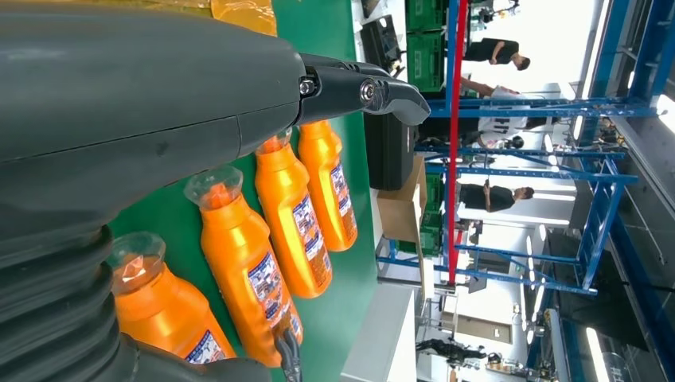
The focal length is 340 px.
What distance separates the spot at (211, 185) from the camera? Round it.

38 centimetres

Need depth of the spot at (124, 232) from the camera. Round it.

31 centimetres

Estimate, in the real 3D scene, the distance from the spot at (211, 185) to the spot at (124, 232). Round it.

10 centimetres

